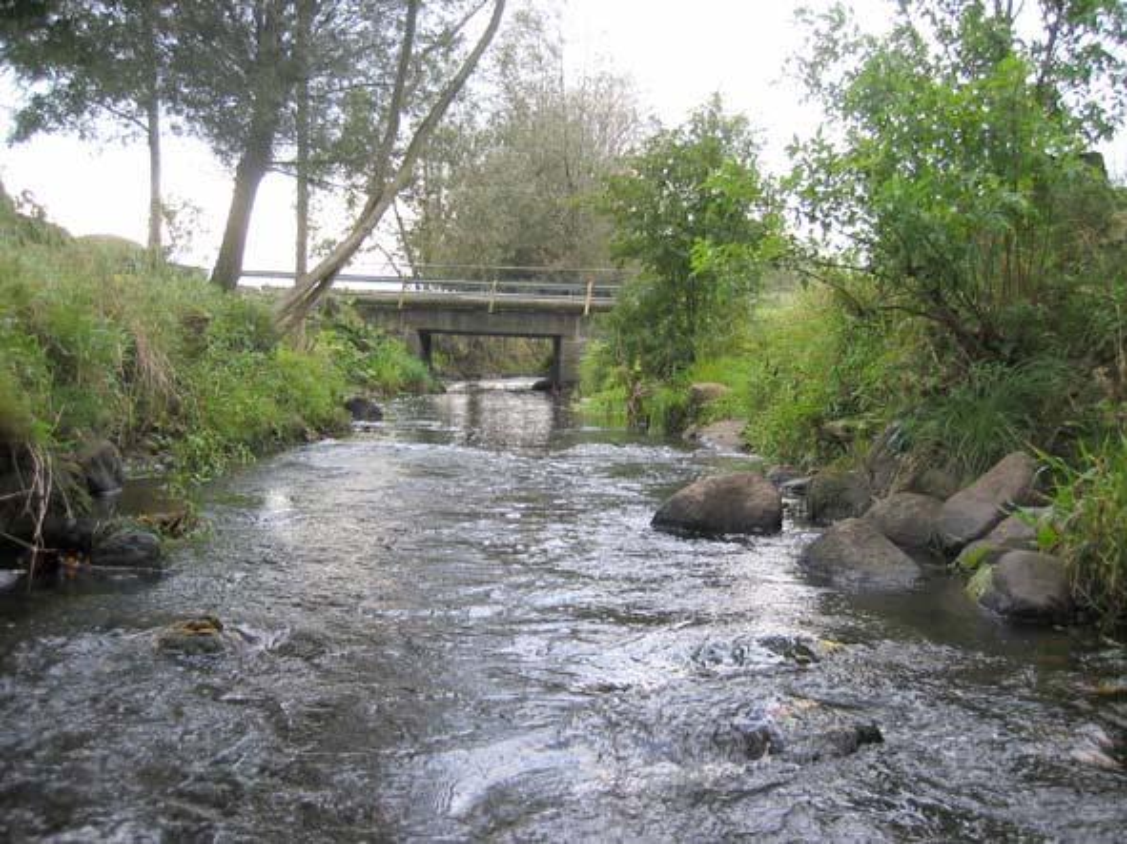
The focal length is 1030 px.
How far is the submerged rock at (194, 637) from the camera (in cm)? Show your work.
Edge pixels: (156, 639), (224, 632)
Real size ≈ 32.5 cm
Size in the image = sqrt((224 - 156)^2 + (639 - 632)^2) = 68 px
Distance from the camera = focal length * real size / size in the image = 1030 * 32.5 / 68 = 492.3 cm
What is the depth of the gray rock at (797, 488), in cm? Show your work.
Edge pixels: (780, 487), (809, 485)
Real size ≈ 30.0 cm
Size in the image = sqrt((809 - 780)^2 + (487 - 485)^2) = 29 px
Distance from the camera = focal length * real size / size in the image = 1030 * 30.0 / 29 = 1065.5 cm
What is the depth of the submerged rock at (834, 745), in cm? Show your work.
Edge pixels: (785, 754), (882, 732)
Real size ≈ 38.1 cm
Size in the image = sqrt((882 - 785)^2 + (754 - 732)^2) = 99 px
Distance from the camera = focal length * real size / size in the image = 1030 * 38.1 / 99 = 396.4 cm
